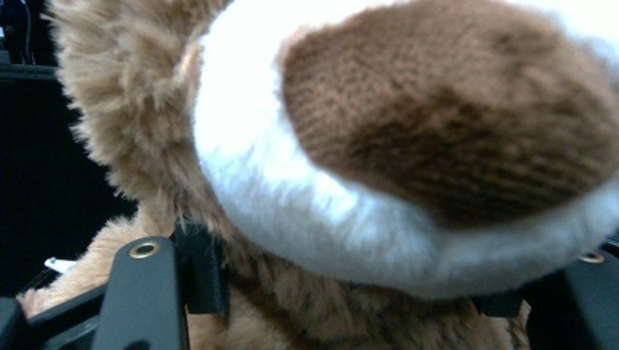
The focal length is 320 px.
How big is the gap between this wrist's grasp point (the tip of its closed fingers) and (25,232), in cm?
143.4

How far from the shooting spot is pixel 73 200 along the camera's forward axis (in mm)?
1195

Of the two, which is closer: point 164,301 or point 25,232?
point 164,301

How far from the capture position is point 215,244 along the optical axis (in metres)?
0.07

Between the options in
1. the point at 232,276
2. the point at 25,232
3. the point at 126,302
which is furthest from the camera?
the point at 25,232

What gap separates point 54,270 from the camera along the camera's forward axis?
45.0 centimetres

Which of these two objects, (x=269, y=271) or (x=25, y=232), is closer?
(x=269, y=271)

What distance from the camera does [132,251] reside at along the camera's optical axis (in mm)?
70

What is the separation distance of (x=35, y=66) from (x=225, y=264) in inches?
48.48

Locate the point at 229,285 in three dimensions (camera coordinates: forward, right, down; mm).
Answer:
(79, -20, 28)

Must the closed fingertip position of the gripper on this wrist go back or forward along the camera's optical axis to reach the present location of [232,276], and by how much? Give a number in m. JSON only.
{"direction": "back", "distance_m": 0.034}

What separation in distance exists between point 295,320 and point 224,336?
0.058 ft

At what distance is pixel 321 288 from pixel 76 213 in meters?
1.46

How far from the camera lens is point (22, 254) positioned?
112.5 centimetres

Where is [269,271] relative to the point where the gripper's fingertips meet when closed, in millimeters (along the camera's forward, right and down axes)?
(-37, -18, 17)

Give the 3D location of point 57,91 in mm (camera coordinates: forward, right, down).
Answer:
(1054, -842, -280)

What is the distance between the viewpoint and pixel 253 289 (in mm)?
78

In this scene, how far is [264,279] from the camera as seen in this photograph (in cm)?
7.6

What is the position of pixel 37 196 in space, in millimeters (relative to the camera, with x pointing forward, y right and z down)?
(1109, -957, 76)

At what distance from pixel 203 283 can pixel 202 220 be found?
0.01 m

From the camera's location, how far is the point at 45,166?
1103 mm

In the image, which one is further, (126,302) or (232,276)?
(232,276)

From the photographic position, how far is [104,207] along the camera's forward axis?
128.3cm

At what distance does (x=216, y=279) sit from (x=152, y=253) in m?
0.02

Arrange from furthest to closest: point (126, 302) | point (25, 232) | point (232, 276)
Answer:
point (25, 232) > point (232, 276) > point (126, 302)
